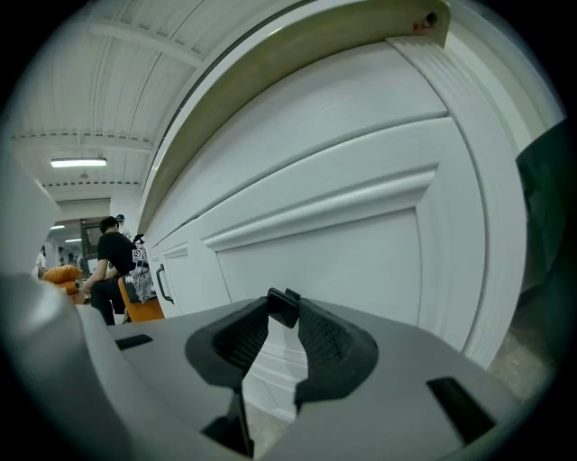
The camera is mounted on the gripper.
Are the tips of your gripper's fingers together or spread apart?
The tips of the gripper's fingers are together.

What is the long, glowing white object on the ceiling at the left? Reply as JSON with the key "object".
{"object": "ceiling light"}

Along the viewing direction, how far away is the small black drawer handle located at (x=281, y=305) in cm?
10.9 centimetres

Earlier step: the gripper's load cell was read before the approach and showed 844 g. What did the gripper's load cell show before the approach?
The load cell showed 844 g before the approach.

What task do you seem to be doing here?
I seem to be working at a white cabinet, perhaps to open or close it, though the exact task isn't clear from this photo.

